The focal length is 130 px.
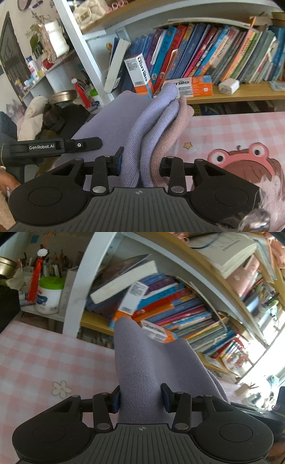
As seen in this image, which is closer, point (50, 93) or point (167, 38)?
point (167, 38)

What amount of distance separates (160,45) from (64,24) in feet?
1.018

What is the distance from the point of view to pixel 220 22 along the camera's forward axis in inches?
8.19

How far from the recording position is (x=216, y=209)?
0.038 meters

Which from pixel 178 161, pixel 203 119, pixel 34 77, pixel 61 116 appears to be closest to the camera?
pixel 178 161

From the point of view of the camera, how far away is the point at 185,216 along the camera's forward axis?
3.8cm

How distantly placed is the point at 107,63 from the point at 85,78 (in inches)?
10.63

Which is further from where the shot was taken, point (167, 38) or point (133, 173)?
point (167, 38)

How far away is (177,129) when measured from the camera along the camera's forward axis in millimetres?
115

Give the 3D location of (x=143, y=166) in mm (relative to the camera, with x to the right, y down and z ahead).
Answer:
(4, 38, 102)

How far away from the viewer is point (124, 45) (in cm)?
31.5

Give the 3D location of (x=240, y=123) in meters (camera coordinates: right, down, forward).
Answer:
(0.246, 0.011, 0.254)

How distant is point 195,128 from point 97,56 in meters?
0.398

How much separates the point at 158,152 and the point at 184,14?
535 mm

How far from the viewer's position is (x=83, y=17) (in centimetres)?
27.9

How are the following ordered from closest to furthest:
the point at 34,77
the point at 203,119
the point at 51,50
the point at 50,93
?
the point at 203,119 < the point at 51,50 < the point at 34,77 < the point at 50,93

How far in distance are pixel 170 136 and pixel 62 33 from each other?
495 millimetres

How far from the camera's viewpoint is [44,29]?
0.993ft

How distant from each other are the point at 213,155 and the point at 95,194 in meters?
0.248

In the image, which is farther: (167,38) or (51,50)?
(51,50)

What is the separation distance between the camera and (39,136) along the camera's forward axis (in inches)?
18.23

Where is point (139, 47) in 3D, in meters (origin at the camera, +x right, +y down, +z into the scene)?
(0.003, -0.222, 0.370)

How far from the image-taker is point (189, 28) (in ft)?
0.916
